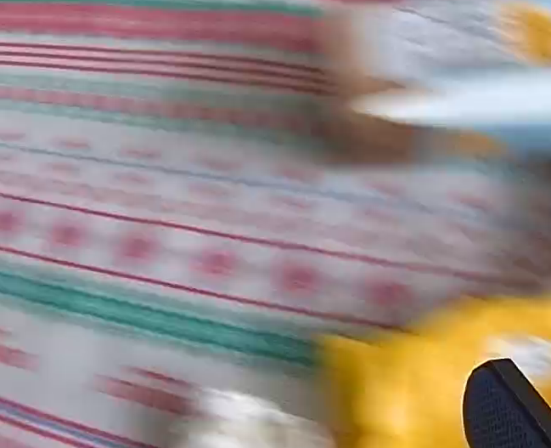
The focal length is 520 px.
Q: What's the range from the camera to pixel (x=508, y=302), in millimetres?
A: Approximately 164 mm
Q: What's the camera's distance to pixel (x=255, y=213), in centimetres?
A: Approximately 19.4 cm
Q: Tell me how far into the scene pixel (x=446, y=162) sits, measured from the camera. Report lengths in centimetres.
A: Approximately 19.5 cm
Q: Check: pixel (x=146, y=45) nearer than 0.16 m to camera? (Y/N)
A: N
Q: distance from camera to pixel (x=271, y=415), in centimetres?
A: Approximately 16.9 cm
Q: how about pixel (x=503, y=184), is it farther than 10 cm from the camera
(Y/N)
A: Y
